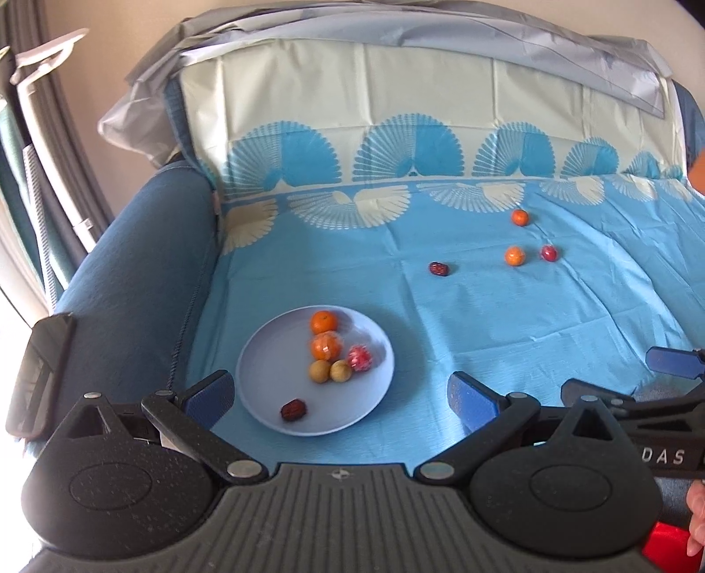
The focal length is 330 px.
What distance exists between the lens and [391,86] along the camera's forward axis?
2.032 feet

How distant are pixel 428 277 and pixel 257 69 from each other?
0.56 metres

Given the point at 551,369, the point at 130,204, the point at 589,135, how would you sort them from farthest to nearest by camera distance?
1. the point at 589,135
2. the point at 130,204
3. the point at 551,369

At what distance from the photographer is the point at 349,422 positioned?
353 mm

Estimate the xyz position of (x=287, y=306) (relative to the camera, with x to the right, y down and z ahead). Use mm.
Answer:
(-89, 20, 514)

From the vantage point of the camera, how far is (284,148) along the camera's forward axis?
0.67m

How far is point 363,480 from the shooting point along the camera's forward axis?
0.06 metres

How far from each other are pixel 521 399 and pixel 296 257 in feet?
1.80

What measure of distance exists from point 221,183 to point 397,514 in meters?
0.74

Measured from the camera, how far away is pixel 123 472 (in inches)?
1.94

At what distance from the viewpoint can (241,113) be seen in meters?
0.61

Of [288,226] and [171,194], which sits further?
[288,226]

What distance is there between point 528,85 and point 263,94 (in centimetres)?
65.7

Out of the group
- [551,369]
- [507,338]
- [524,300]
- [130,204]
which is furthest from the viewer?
[130,204]

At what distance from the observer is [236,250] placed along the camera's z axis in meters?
0.65

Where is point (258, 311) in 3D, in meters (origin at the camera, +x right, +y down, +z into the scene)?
(-0.135, 0.028, 0.509)

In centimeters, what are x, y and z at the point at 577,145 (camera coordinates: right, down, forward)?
(67.6, -42.9, 69.7)

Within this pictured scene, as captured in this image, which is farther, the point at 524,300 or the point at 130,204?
the point at 130,204

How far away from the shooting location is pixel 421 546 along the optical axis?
0.131 ft

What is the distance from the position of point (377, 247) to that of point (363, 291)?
115 mm

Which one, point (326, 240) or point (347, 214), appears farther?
point (347, 214)

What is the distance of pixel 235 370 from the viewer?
1.317 ft

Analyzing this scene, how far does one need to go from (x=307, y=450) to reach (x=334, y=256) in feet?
1.17
